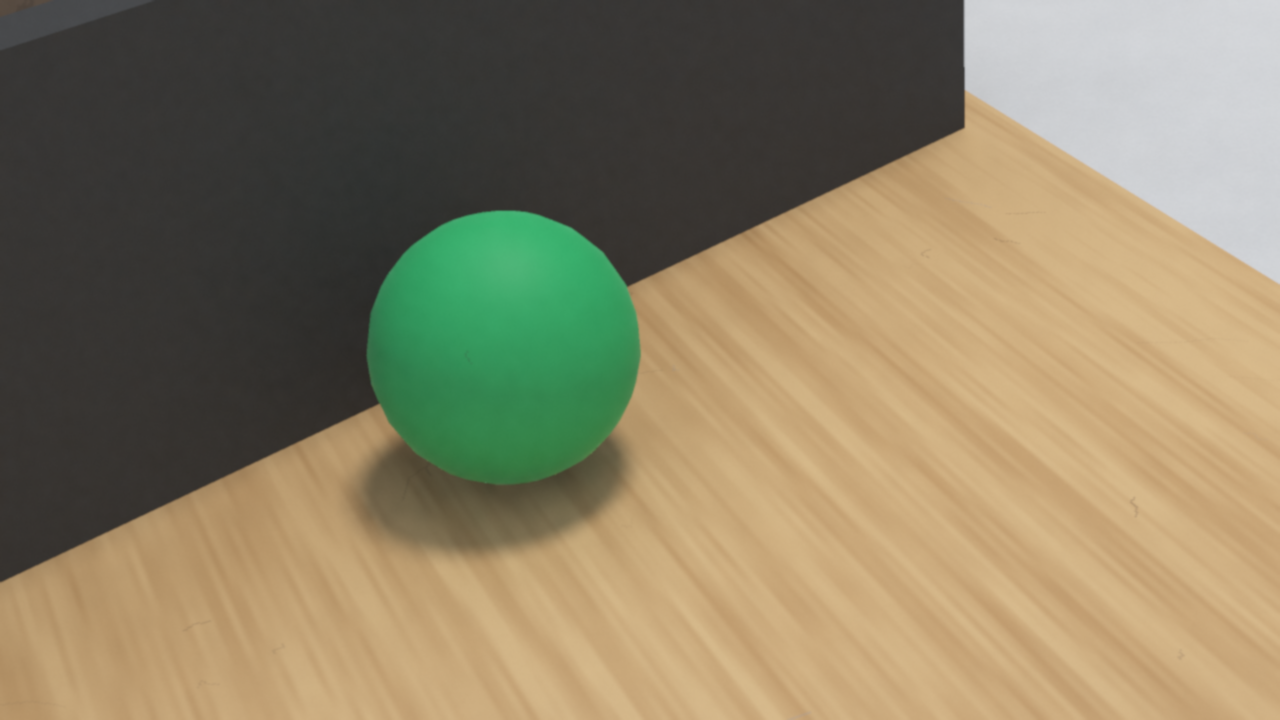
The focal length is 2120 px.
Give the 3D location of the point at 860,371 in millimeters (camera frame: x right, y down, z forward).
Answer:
(35, 2, 334)

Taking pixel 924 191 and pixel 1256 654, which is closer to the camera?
pixel 1256 654

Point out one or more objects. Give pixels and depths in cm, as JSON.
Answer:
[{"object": "ball", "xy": [503, 347], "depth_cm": 28.9}]

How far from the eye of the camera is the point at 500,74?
0.33 meters

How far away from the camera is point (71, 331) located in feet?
0.97

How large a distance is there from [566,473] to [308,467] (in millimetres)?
40

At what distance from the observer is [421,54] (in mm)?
320

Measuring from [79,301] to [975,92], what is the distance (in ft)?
0.67

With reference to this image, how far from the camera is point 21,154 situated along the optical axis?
28.2 cm

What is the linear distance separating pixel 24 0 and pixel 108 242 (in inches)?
2.34

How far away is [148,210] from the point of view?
0.978ft

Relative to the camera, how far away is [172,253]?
303mm

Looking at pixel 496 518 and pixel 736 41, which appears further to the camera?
pixel 736 41

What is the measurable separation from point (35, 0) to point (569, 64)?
85 millimetres

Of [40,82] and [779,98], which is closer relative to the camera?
[40,82]

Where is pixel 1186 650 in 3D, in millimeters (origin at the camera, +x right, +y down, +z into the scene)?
(69, 37, 267)

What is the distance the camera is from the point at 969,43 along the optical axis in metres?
0.45

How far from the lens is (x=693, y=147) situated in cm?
36.5
